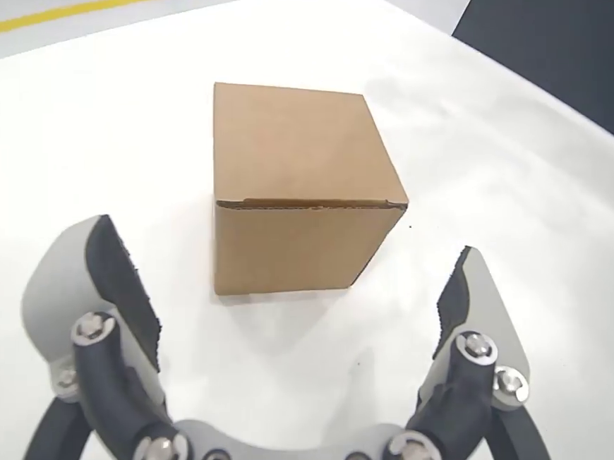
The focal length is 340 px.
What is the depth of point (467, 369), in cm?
7.6
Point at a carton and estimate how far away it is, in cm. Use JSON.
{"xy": [299, 188], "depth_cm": 14.0}
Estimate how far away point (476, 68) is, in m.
0.418
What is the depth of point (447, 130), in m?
0.329
